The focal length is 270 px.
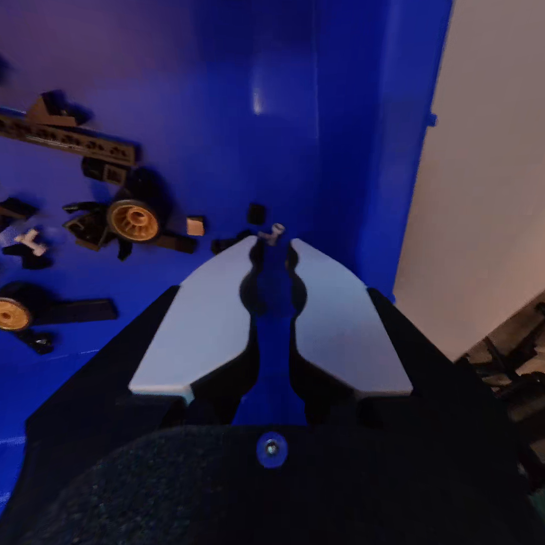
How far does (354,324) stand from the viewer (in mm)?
80

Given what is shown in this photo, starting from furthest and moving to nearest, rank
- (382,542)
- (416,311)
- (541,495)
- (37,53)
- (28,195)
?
(541,495) > (416,311) > (28,195) > (37,53) > (382,542)

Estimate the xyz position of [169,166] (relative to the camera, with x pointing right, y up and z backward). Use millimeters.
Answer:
(-45, 46, -117)

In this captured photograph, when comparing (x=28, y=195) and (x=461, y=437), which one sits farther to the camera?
(x=28, y=195)

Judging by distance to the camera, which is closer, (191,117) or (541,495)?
(191,117)

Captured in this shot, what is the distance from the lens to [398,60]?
61mm

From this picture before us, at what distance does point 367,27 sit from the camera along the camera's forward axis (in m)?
0.065

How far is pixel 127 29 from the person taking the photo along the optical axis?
8.7cm

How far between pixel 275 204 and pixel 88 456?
0.112 m

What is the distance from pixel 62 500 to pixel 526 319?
82.94 inches

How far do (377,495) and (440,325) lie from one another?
21.6 cm

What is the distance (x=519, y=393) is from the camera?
4.114 ft

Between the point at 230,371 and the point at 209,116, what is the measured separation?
3.74 inches

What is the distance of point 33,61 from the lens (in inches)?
3.54

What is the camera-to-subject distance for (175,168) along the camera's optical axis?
0.387 ft

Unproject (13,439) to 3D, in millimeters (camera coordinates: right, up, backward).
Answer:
(-147, -95, -163)

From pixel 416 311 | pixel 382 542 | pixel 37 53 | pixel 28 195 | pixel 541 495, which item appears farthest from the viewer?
pixel 541 495

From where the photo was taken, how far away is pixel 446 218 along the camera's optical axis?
154 mm

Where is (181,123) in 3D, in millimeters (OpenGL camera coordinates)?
(-36, 59, -107)

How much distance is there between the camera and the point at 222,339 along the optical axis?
76 mm

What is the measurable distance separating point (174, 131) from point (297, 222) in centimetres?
7.0

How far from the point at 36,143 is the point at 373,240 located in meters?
0.130

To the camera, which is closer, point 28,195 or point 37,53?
point 37,53
